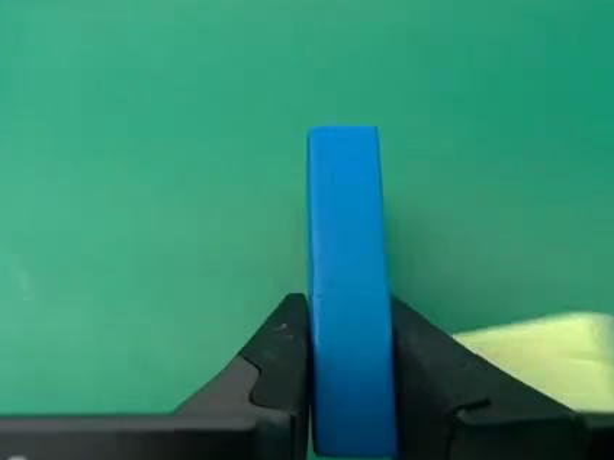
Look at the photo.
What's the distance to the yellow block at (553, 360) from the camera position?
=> ~8.6 centimetres
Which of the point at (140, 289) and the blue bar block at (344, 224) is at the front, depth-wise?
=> the blue bar block at (344, 224)
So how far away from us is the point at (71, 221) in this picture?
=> ~13.0 centimetres
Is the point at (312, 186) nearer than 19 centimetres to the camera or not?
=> yes
